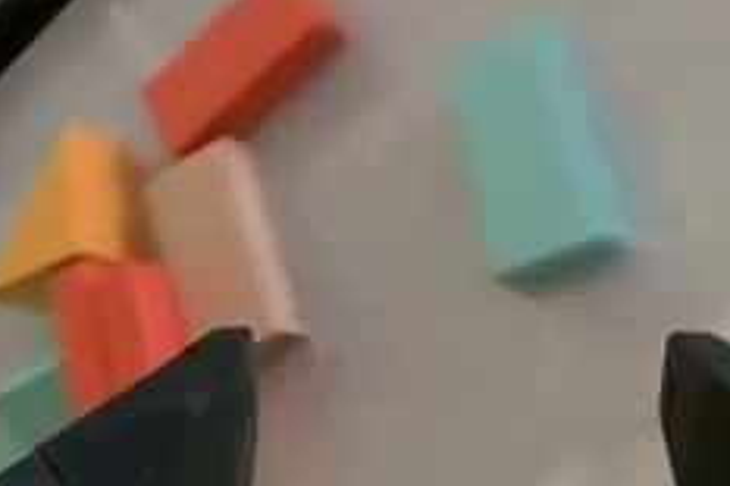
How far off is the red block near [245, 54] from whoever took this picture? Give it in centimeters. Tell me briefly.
The depth of the red block near [245, 54] is 29.7 centimeters.
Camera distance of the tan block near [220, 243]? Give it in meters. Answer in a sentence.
In this image, the depth of the tan block near [220, 243] is roughly 0.284 meters.
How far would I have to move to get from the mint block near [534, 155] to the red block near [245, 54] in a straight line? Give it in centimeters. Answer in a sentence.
Measured point to point, the mint block near [534, 155] and the red block near [245, 54] are 9.6 centimeters apart.
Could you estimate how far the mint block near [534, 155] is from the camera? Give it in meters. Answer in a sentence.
The range from the camera to the mint block near [534, 155] is 0.246 meters.
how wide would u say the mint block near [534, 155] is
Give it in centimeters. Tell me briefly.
The mint block near [534, 155] is approximately 3.4 centimeters in width.
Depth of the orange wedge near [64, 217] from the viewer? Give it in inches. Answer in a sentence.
Seen from the camera, the orange wedge near [64, 217] lies at a depth of 11.9 inches.
